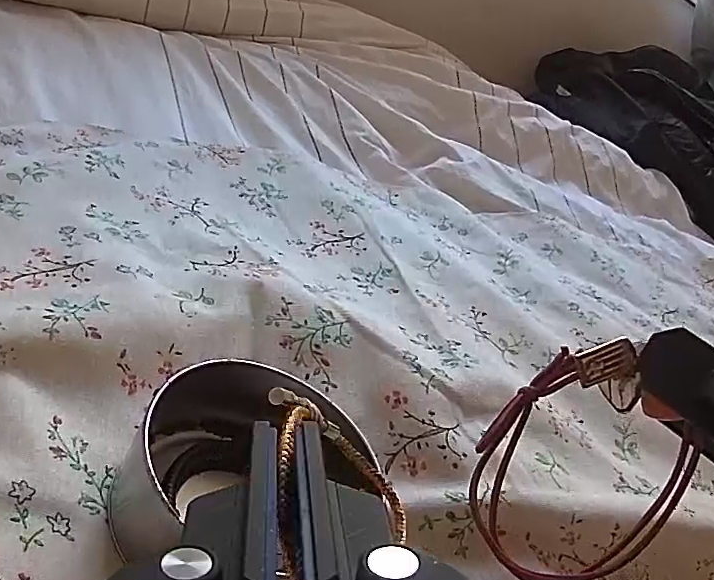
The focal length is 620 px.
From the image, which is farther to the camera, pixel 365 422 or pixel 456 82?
pixel 456 82

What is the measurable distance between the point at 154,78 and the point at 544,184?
1.692 ft

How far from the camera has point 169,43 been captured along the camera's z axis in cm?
69.2

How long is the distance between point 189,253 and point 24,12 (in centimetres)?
52.6

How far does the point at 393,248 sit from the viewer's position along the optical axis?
0.464 m

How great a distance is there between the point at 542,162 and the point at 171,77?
1.626 feet

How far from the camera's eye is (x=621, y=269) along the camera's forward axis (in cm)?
62.2

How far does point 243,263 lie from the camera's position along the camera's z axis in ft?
1.213

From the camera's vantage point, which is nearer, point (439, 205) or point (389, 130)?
point (439, 205)

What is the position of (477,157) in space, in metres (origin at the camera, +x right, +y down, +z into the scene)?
(0.143, -0.154, 0.704)

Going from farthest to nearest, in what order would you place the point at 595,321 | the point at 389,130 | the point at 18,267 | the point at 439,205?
the point at 389,130
the point at 439,205
the point at 595,321
the point at 18,267

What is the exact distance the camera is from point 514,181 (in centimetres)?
70.2

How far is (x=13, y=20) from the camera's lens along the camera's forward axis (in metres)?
0.612

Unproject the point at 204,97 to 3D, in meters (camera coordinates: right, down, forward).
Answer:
(-0.155, -0.201, 0.607)

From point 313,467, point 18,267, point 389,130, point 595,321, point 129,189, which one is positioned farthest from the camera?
point 389,130

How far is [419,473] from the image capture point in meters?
0.291

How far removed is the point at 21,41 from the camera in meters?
0.576

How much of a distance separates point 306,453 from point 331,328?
8.69 inches

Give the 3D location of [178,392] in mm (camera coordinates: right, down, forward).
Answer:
(-69, 40, 231)

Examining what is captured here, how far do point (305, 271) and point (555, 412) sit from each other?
0.181 meters

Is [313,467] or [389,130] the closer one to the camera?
[313,467]

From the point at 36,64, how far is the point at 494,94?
0.621 meters

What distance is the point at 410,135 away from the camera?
70.5 centimetres
